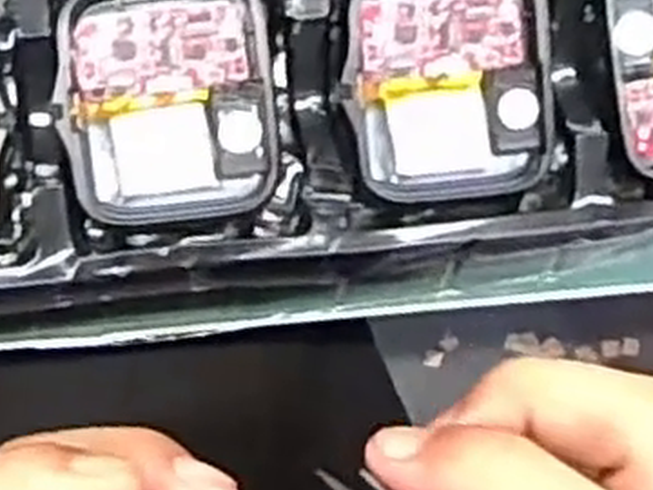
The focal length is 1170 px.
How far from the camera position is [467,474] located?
19.4 centimetres

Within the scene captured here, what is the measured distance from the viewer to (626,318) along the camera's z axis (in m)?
1.07

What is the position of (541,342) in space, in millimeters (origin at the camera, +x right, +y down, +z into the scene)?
(187, 86, 1051)

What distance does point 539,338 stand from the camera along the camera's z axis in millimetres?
1050

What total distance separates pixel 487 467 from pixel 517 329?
34.00 inches

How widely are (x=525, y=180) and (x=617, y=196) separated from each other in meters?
0.02

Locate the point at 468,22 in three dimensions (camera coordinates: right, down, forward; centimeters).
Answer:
(2.6, -4.1, 21.9)

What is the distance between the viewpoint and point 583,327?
3.498 ft

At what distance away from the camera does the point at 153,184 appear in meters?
0.21

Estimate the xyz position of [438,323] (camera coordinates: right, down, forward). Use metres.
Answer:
(0.095, 0.069, 1.029)

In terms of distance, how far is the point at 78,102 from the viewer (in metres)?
0.20

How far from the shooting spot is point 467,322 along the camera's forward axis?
1.03 meters

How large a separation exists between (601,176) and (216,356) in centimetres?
43.8

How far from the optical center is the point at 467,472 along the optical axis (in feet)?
0.64

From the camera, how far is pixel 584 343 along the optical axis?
1066 mm
